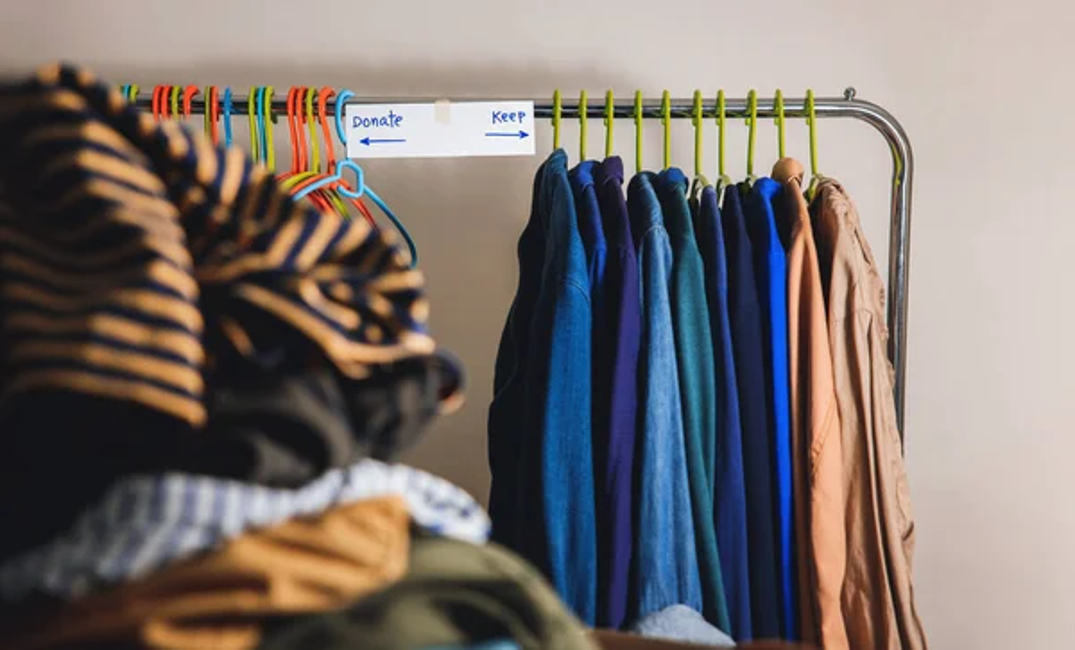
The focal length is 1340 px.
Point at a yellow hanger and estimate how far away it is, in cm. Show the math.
Pixel: (812, 145)
Edges: (810, 90), (812, 199)
Span in the image = √((812 - 810)² + (199 - 90)²) = 109 px
Actual span ≈ 12.6 cm
Depth = focal length × actual span / span in the image = 1340 × 12.6 / 109 = 154.9 cm
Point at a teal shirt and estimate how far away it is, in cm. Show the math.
Pixel: (694, 384)
Edges: (676, 169), (719, 627)
Span in the image = √((719 - 676)² + (627 - 169)²) = 460 px
Actual span ≈ 48.5 cm
Depth = focal length × actual span / span in the image = 1340 × 48.5 / 460 = 141.3 cm
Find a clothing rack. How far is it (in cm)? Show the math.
Pixel: (742, 110)
Edges: (140, 94), (909, 217)
Span in the image = √((909 - 140)² + (217 - 94)²) = 779 px
Actual span ≈ 92.5 cm
Depth = focal length × actual span / span in the image = 1340 × 92.5 / 779 = 159.1 cm
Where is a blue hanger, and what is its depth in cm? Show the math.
Pixel: (357, 179)
Edges: (335, 101), (411, 267)
Span in the image = √((411 - 335)² + (267 - 101)²) = 183 px
Actual span ≈ 21.3 cm
Depth = focal length × actual span / span in the image = 1340 × 21.3 / 183 = 156.0 cm
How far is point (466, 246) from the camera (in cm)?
188.9
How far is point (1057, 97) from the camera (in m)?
1.853
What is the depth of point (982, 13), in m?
1.856
